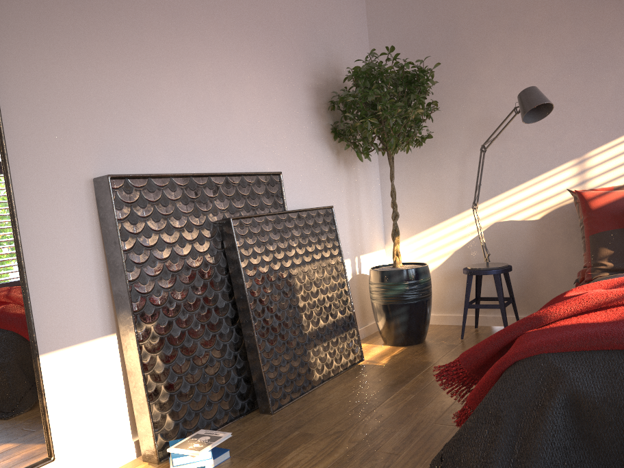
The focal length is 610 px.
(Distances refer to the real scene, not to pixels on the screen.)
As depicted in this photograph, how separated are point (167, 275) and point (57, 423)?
0.77 metres

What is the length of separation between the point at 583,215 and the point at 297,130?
5.95ft

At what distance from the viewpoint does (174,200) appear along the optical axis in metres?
2.84

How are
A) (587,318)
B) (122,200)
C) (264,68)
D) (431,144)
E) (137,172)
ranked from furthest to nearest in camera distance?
(431,144), (264,68), (137,172), (122,200), (587,318)

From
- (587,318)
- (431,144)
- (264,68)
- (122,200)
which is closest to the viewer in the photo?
(587,318)

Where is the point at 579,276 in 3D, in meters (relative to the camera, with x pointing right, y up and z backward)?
(1.65, -0.26, -3.68)

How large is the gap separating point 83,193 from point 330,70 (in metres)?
2.29

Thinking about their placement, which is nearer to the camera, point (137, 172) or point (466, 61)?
point (137, 172)

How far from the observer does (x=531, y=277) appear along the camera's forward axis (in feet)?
14.2

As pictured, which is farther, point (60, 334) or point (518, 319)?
point (518, 319)

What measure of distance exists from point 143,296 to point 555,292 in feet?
9.67

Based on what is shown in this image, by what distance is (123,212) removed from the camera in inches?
102

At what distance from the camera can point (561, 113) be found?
4126mm

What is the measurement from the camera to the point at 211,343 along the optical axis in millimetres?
2930

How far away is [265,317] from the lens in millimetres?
3145

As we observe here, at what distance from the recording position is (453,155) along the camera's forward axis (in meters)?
4.55

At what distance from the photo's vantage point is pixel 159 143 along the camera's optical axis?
2.90 meters

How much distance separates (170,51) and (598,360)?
233 centimetres

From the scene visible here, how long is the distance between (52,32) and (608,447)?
8.36 ft

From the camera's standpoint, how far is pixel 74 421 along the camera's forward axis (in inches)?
95.2

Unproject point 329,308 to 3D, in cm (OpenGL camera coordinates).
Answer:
(11, -46, -367)

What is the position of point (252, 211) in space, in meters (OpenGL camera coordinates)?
(-0.32, 0.12, -3.33)

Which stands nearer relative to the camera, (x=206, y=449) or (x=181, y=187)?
(x=206, y=449)
